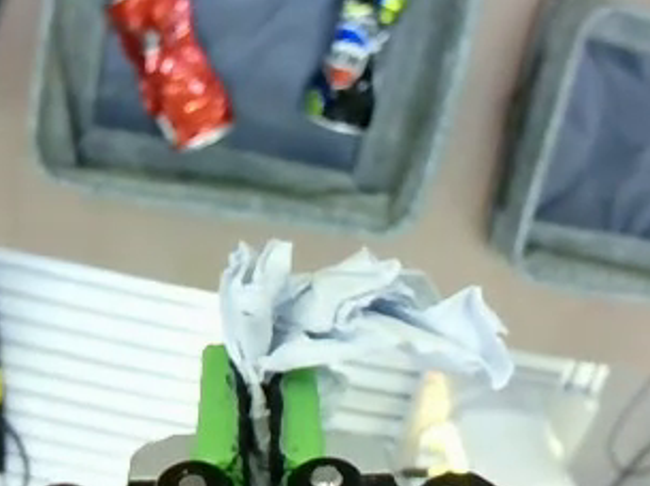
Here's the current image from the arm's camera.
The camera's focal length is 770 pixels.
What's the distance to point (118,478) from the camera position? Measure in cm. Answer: Close to 87.6 centimeters.
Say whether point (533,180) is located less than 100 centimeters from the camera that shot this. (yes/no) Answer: yes
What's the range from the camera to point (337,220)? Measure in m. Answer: 0.568 meters, roughly.
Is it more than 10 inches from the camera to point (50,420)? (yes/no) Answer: yes
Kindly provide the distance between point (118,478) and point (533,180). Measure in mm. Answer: roughly 598 millimeters
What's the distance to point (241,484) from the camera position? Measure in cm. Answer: That's 12.3 centimeters.
